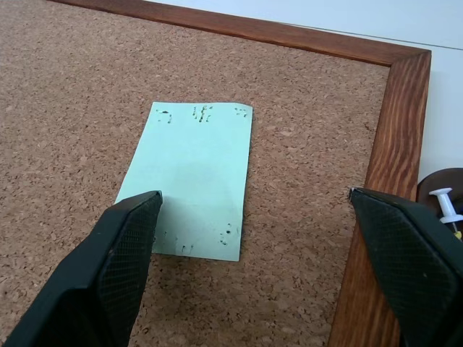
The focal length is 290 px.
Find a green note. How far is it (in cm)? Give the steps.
Pixel: (192, 179)
Opposite edges: (127, 172), (245, 183)
Span in the image = √((245 - 127)² + (183 - 172)²) = 119 px
Physical span ≈ 4.9 cm
Distance from the camera = focal length × physical span / span in the image = 290 × 4.9 / 119 = 11.9 cm
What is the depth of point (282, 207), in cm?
10.6
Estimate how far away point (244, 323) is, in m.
0.087
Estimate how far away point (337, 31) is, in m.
0.182
